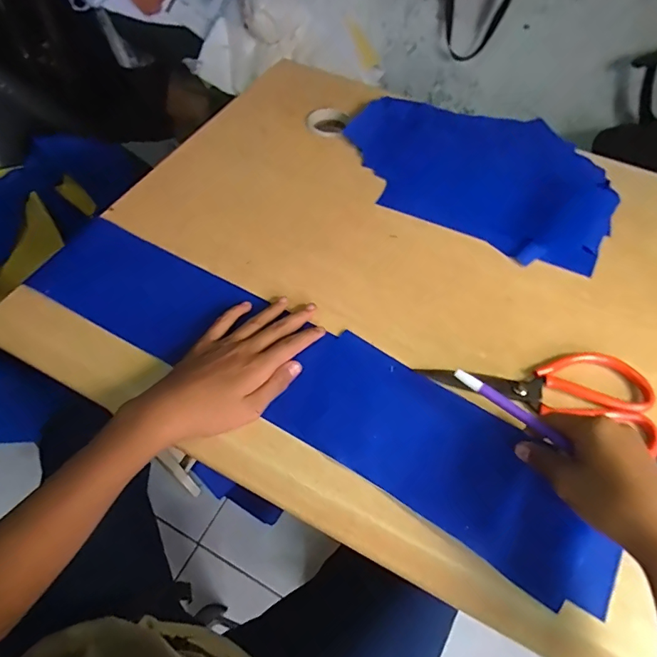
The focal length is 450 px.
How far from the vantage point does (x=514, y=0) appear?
3.909 feet

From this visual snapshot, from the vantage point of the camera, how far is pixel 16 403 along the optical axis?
86.0cm

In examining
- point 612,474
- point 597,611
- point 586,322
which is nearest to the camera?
point 612,474

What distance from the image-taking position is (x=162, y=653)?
12.95 inches

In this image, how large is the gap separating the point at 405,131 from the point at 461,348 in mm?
344

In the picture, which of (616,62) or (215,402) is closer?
(215,402)

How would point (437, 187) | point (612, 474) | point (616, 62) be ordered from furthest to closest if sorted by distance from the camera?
point (616, 62) → point (437, 187) → point (612, 474)

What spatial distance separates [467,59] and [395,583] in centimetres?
144.0

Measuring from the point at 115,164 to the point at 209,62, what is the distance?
1.530ft

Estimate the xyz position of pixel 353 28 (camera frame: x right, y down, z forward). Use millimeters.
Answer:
(77, -941, 1429)

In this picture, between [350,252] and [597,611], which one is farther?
[350,252]

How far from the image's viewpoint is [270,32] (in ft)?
4.37

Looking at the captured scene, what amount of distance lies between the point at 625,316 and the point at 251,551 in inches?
35.79

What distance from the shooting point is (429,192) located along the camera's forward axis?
22.64 inches

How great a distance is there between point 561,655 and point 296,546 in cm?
79.5

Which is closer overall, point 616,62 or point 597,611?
point 597,611

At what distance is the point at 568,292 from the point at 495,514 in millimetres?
263

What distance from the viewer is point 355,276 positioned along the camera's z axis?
1.617 ft

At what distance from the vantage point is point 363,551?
36.0 cm

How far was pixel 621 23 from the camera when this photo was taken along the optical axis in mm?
1182

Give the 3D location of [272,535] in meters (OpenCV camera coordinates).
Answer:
(-0.129, 0.478, 1.050)

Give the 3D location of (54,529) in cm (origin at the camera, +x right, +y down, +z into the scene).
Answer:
(-20.8, 15.2, 34.6)

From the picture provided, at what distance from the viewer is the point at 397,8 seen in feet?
4.46
